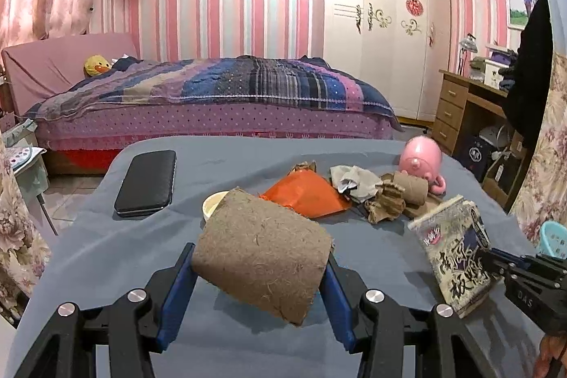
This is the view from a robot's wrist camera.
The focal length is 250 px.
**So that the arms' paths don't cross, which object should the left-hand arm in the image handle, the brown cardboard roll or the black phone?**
The black phone

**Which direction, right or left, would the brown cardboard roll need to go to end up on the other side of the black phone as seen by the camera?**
Left

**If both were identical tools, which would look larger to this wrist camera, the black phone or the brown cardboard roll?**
The brown cardboard roll

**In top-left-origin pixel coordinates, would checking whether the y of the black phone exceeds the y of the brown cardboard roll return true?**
No

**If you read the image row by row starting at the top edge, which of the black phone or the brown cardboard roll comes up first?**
The black phone

